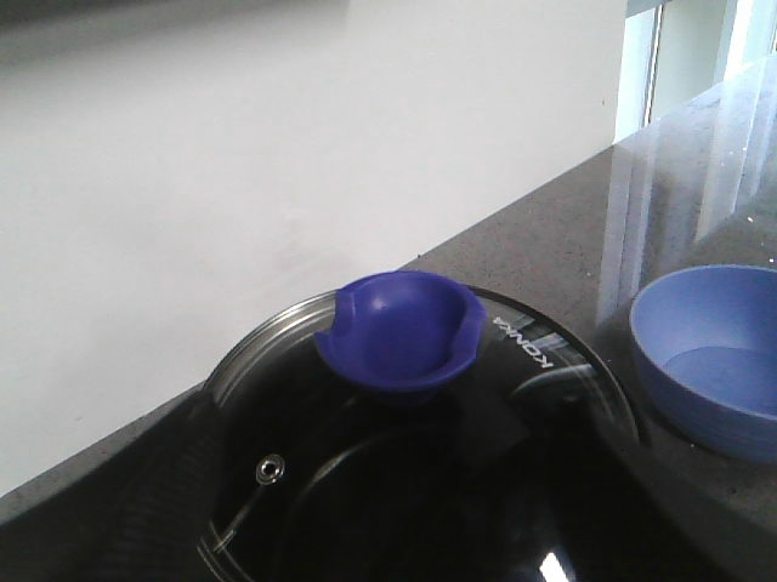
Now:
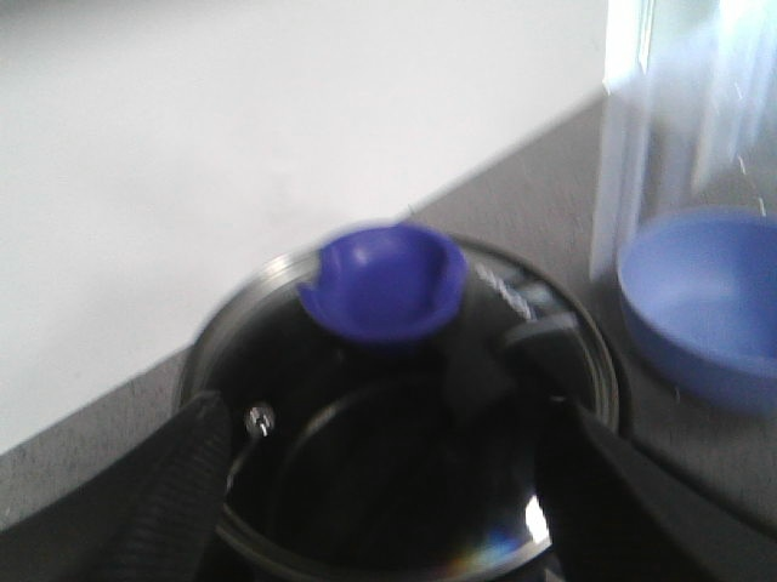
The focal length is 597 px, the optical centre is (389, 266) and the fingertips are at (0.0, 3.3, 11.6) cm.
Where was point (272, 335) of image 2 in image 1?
[284, 381]
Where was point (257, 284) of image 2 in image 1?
[270, 329]
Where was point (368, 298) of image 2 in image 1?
[385, 346]
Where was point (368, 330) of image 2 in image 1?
[385, 378]
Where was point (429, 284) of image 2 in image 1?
[447, 332]
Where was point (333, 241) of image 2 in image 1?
[344, 287]
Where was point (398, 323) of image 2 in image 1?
[416, 371]
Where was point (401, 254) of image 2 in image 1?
[418, 302]
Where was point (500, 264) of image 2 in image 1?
[514, 314]
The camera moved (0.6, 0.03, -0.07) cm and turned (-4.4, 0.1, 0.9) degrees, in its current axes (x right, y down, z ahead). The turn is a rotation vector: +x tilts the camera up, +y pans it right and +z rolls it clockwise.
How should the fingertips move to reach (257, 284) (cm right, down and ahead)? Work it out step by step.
Same point in image 1: (270, 329)
Lens distortion: small
With the camera's turn undone = (270, 329) rotated by (4.4, -0.1, -0.9) degrees = (270, 285)
Parallax in x = 270 - 257 = 13 px
Pixels from centre = 270 - 389 = -119 px
Depth = (focal length * move right - pixels from centre * move ahead) / parallax = (597 * 0.6 - (-119) * (-0.07)) / 13 = (358.2 - 8.33) / 13 = 349.87 / 13 = 26.9 cm
Right of the camera = (x - centre x) * depth / focal length = (257 - 389) * 26.9 / 597 = -5.9 cm
Down from the camera = (y - centre y) * depth / focal length = (284 - 266) * 26.9 / 597 = 0.8 cm
Offset = (right, down, depth) - fingertips = (-5.9, 0.8, 26.9) - (0.0, 3.3, 11.6) = (-5.9, -2.5, 15.3) cm
Between the fingers? no
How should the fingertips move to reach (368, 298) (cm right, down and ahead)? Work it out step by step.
Same point in image 1: (385, 346)
Lens distortion: small
With the camera's turn undone = (385, 346) rotated by (4.4, -0.1, -0.9) degrees = (385, 300)
Parallax in x = 385 - 368 = 17 px
Pixels from centre = 385 - 389 = -4 px
Depth = (focal length * move right - pixels from centre * move ahead) / parallax = (597 * 0.6 - (-4) * (-0.07)) / 17 = (358.2 - 0.28) / 17 = 357.92 / 17 = 21.1 cm
Right of the camera = (x - centre x) * depth / focal length = (368 - 389) * 21.1 / 597 = -0.7 cm
Down from the camera = (y - centre y) * depth / focal length = (298 - 266) * 21.1 / 597 = 1.1 cm
Offset = (right, down, depth) - fingertips = (-0.7, 1.1, 21.1) - (0.0, 3.3, 11.6) = (-0.7, -2.2, 9.5) cm
Between the fingers? no
